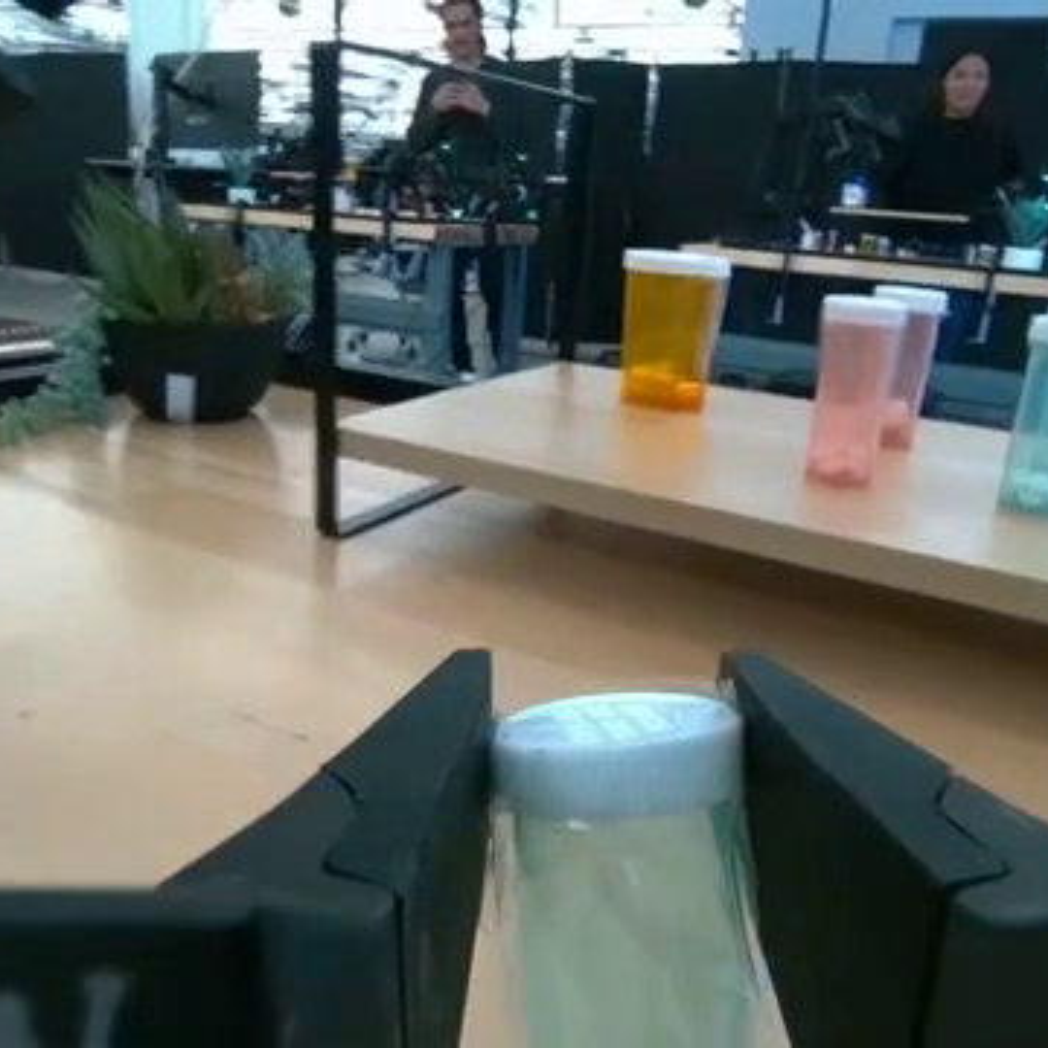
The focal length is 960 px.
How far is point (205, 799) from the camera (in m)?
0.208
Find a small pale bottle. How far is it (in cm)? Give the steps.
Location: (860, 324)
Edge pixels: (817, 387), (887, 393)
Size in the image = √((887 − 817)² + (393 − 387)²) = 70 px
Physical size ≈ 2.3 cm
Depth = focal length × physical size ÷ size in the image = 960 × 2.3 ÷ 70 = 31.5 cm
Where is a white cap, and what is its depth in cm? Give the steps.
Location: (606, 758)
Edge pixels: (618, 694), (618, 819)
Size in the image = 819 − 694 = 125 px
Physical size ≈ 1.3 cm
Depth = focal length × physical size ÷ size in the image = 960 × 1.3 ÷ 125 = 10.0 cm
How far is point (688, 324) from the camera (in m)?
0.419
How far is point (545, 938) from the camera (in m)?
0.096
